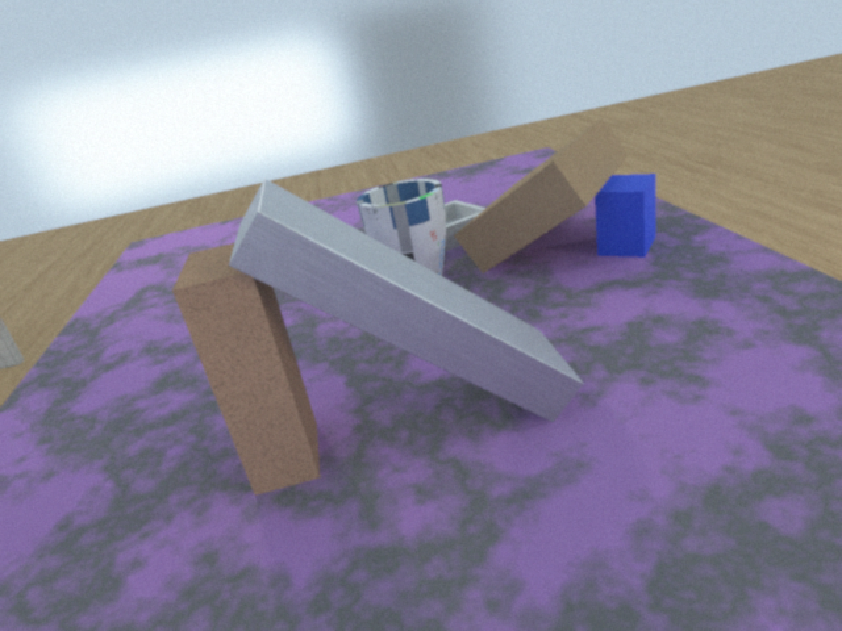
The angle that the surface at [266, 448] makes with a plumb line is 0 deg.
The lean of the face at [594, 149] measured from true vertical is 33 deg.
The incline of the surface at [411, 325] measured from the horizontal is 90 deg.
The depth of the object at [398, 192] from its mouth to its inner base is 67 millimeters.
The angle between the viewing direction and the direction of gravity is 64 deg.
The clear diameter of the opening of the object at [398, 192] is 56 millimeters.
